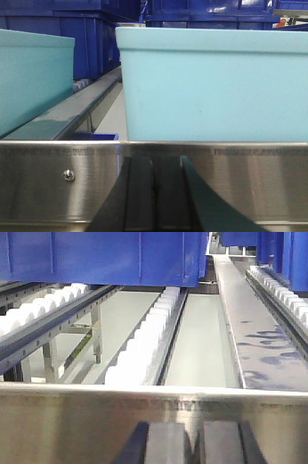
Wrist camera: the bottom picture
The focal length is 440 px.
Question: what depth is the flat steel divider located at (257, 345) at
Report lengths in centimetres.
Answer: 32.7 cm

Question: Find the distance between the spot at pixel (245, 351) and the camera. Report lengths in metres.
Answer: 0.314 m

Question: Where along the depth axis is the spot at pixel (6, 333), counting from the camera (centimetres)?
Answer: 41.4 cm

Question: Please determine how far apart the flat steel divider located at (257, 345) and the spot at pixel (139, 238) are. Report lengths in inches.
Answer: 15.6 in

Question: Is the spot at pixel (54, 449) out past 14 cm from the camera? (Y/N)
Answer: Y

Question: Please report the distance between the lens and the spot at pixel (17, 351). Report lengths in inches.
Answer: 16.0 in

